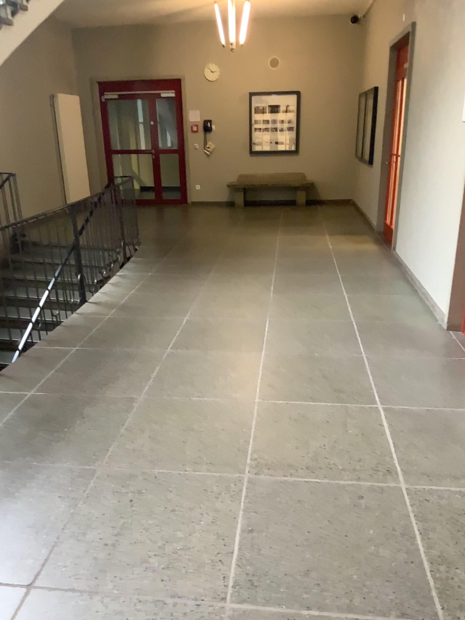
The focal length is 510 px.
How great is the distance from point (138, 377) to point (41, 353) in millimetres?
849

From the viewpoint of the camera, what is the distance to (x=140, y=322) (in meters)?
4.18

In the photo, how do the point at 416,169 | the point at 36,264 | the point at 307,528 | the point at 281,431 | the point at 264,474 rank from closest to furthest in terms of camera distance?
the point at 307,528 → the point at 264,474 → the point at 281,431 → the point at 36,264 → the point at 416,169

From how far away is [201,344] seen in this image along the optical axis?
376cm

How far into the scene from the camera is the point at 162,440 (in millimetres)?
2619

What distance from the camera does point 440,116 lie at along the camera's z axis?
4258 millimetres

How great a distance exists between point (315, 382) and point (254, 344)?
0.70 meters

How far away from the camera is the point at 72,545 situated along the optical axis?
196 cm

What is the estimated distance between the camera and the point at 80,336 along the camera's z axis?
12.9 feet

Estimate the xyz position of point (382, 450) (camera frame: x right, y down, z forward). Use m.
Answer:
(0.73, 0.71, 2.48)

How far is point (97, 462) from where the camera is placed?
2447 mm

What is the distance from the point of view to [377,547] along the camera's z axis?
1.91 m

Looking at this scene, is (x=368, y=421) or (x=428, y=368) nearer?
(x=368, y=421)

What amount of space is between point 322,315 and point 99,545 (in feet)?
9.02

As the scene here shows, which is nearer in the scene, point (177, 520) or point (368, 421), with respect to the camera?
point (177, 520)

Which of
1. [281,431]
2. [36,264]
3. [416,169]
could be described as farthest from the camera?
[416,169]

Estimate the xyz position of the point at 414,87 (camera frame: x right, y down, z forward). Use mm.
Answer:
(1764, -2086, 4957)

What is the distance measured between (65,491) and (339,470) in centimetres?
123

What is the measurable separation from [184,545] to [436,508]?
1.03 metres

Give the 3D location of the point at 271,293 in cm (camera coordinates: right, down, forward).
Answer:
(37, -9, 479)

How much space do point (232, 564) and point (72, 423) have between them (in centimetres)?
130

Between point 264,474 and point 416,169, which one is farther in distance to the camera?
point 416,169

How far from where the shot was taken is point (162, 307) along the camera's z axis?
4484mm
